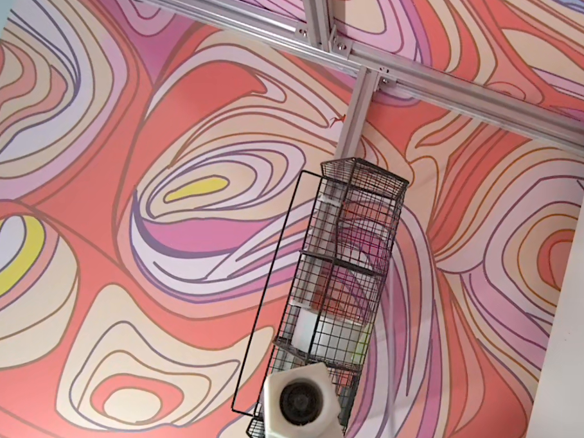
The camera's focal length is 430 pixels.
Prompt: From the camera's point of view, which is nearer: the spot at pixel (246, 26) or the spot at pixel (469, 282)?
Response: spot at pixel (469, 282)

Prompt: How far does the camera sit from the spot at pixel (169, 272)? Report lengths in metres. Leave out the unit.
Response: 0.729

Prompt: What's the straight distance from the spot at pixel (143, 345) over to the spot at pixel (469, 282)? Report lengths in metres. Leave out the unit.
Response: 0.513

